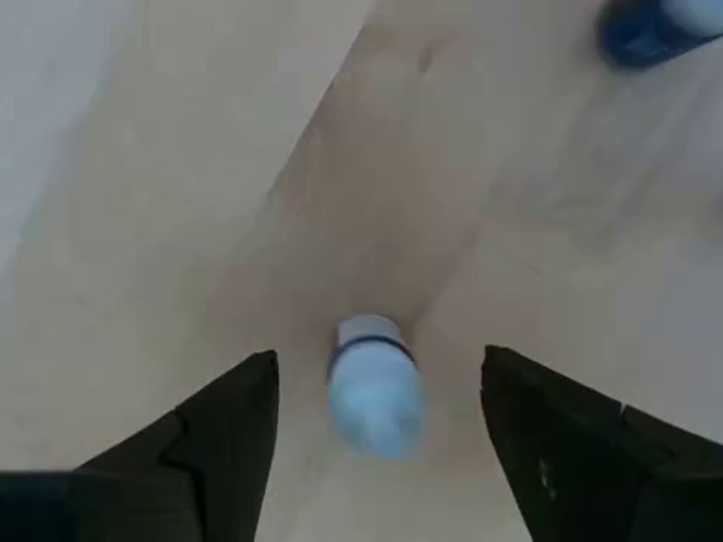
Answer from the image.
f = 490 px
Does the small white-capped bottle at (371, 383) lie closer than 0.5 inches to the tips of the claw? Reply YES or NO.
NO
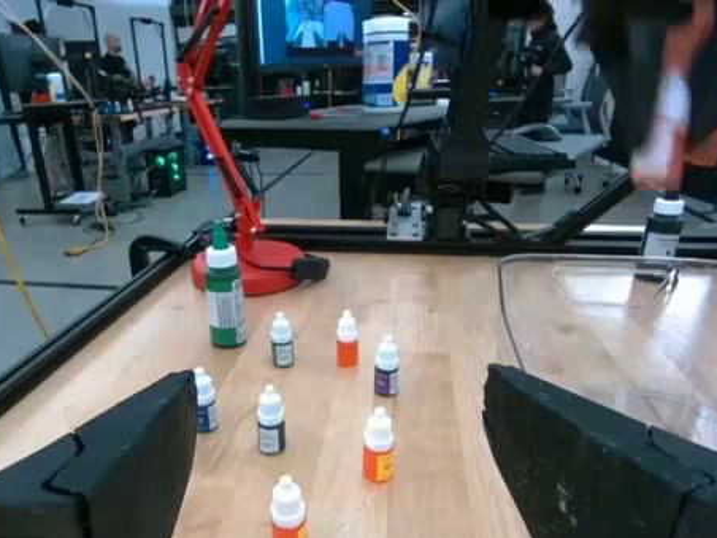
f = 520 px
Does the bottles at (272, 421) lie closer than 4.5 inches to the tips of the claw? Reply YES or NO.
NO
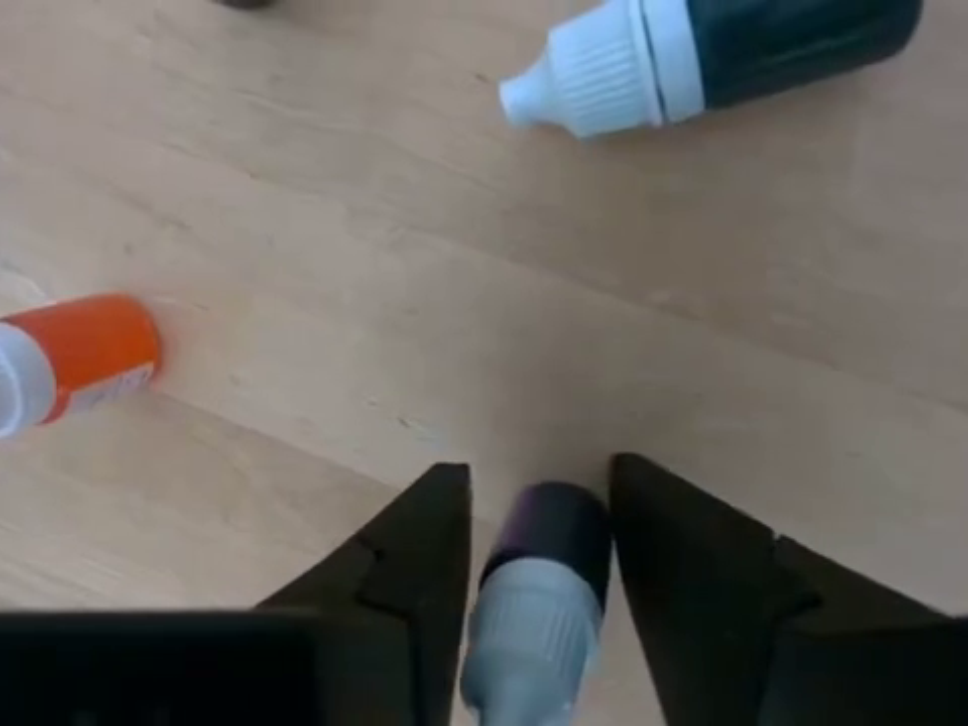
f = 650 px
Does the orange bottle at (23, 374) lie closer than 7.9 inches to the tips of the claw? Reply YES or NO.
YES
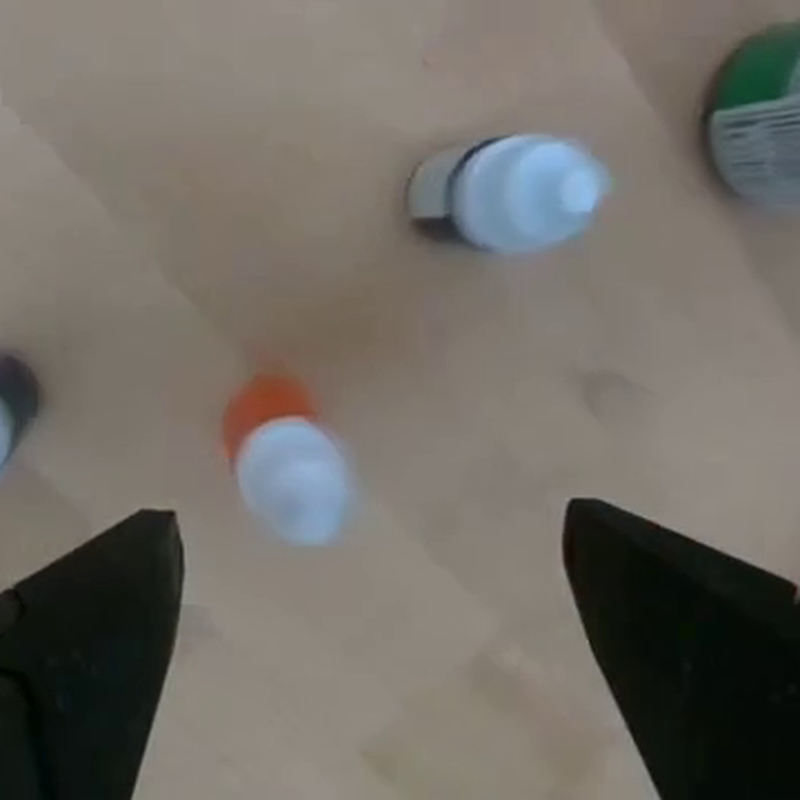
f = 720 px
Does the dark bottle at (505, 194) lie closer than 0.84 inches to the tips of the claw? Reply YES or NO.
NO
